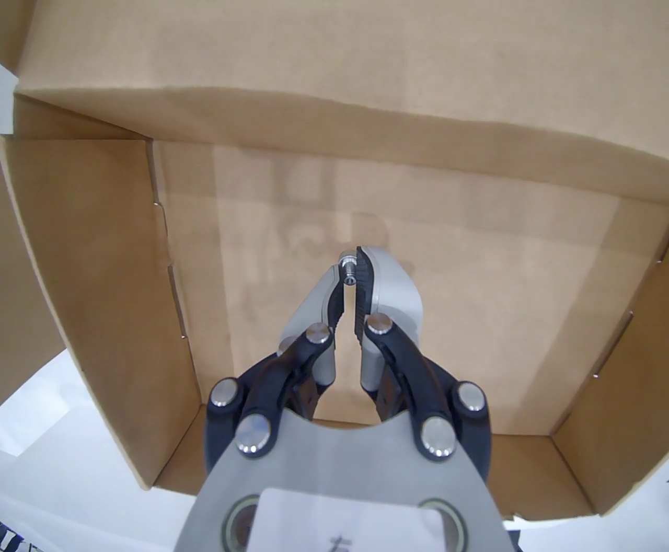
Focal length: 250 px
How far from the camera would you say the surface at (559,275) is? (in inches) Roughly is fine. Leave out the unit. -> 6
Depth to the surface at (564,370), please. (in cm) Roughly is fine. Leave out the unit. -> 18
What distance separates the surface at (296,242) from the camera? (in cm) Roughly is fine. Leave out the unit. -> 14
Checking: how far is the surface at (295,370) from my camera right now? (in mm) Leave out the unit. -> 76
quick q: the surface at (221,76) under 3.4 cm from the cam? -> no
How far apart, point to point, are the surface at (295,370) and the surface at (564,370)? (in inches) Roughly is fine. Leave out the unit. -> 8
